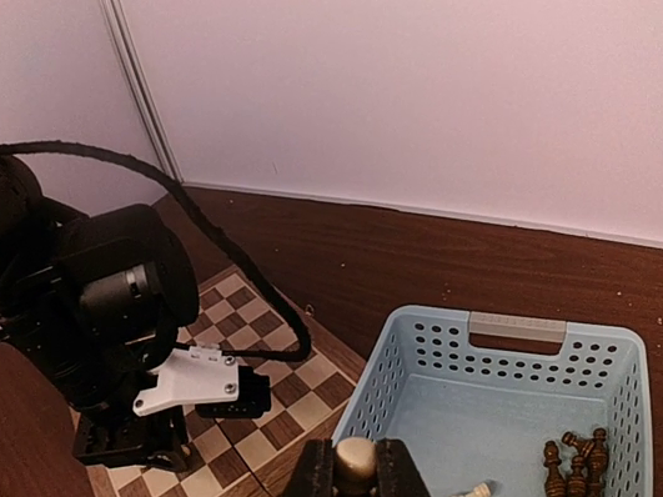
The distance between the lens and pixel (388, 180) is 63 cm.
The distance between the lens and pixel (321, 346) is 41 cm.
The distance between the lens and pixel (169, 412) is 27 cm.
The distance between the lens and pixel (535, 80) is 43 cm.
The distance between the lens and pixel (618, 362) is 28 cm.
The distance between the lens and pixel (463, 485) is 29 cm.
